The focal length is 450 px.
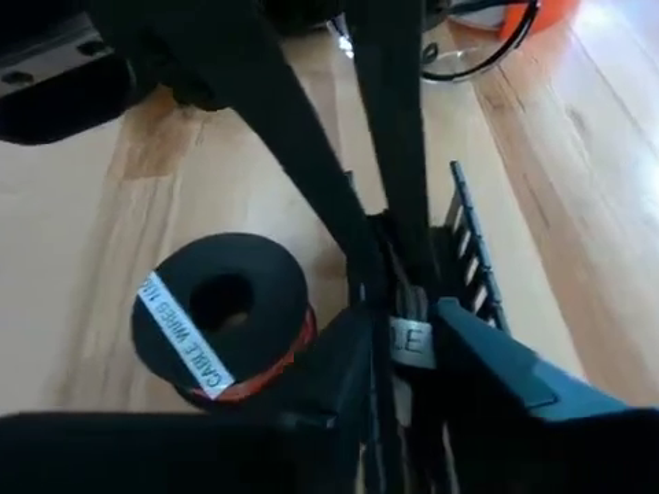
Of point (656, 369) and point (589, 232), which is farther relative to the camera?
point (589, 232)

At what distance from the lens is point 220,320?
18.0 centimetres

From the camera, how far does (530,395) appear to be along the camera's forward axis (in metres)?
0.06

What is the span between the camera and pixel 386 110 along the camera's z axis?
0.320 feet

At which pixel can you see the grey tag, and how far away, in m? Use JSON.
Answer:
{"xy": [404, 340], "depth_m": 0.101}

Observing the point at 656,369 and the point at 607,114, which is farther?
the point at 607,114

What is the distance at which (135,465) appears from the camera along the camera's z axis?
3.7 cm

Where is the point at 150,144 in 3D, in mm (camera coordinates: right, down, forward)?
(-106, -61, 275)

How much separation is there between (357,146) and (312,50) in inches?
4.01

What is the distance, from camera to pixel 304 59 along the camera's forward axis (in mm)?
308

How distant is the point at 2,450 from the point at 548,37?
364mm

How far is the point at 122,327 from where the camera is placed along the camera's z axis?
208 mm

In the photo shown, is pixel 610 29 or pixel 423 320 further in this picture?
pixel 610 29

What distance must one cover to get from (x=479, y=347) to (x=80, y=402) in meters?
0.18

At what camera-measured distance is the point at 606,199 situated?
22.1cm

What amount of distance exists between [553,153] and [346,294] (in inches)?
5.72

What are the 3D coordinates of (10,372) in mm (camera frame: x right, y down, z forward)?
(-135, 53, 200)

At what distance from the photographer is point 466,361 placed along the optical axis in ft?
0.26
